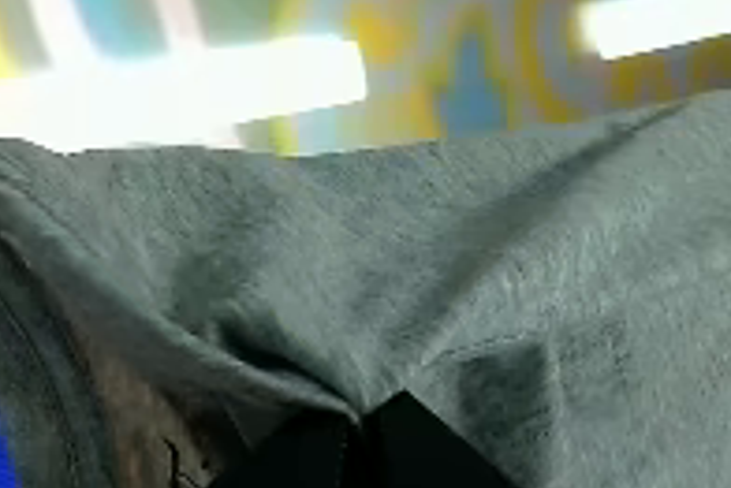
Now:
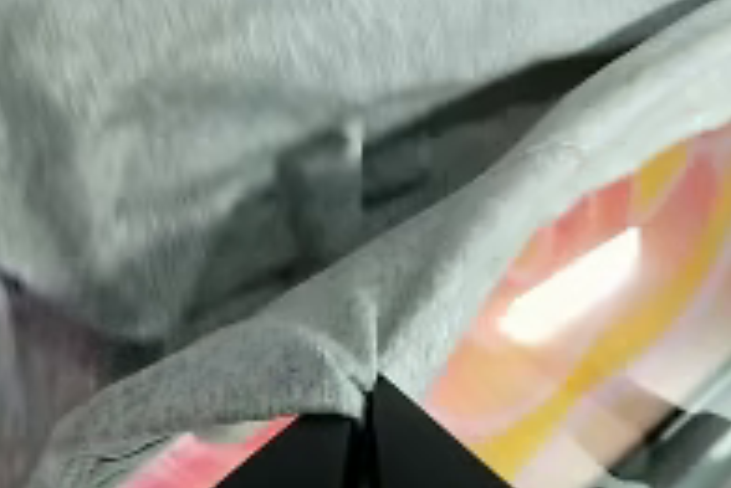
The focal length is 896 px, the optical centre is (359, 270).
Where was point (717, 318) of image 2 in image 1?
out of view
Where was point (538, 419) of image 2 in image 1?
out of view
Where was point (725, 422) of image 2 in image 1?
out of view
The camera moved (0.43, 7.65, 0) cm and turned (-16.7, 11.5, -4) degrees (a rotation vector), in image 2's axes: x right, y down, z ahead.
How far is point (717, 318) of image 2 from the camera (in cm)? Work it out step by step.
Same point in image 1: out of view, so can't triangulate
Depth ~ 62.9 cm
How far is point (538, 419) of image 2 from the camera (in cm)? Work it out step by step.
Same point in image 1: out of view, so can't triangulate
Depth ~ 50.3 cm
